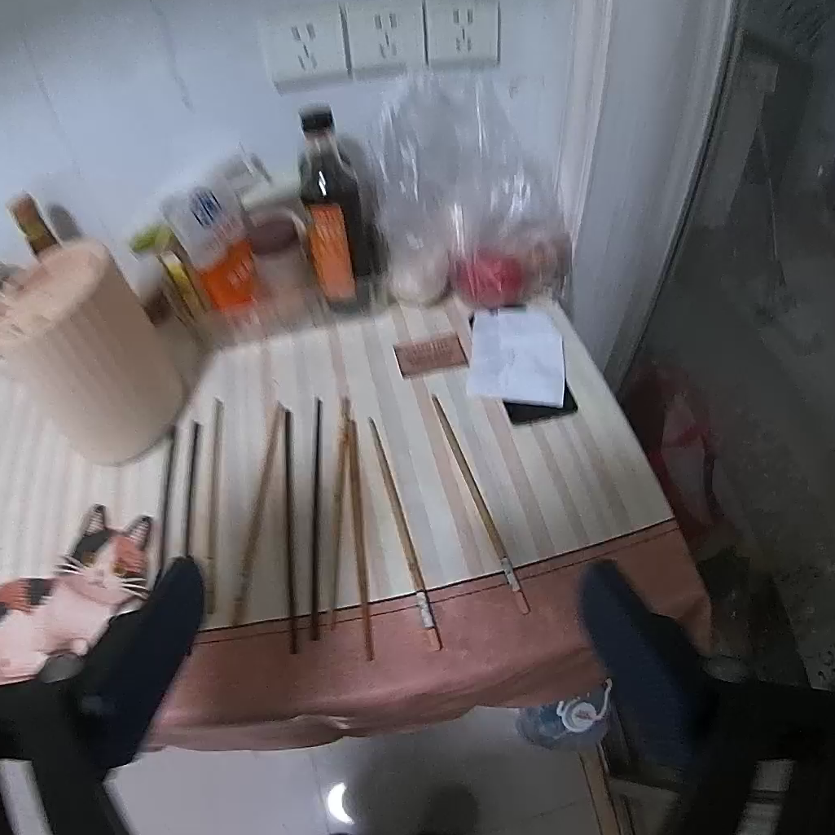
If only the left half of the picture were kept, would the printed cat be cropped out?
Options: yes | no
no
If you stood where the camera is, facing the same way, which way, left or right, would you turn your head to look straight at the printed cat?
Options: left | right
left
